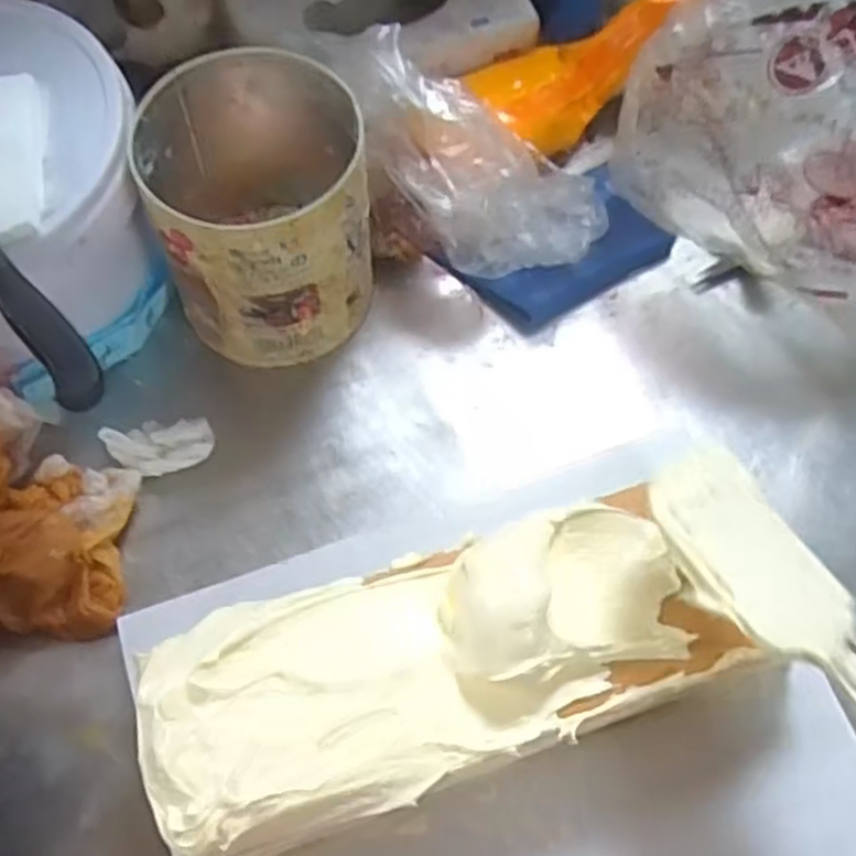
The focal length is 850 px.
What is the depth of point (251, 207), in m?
0.52
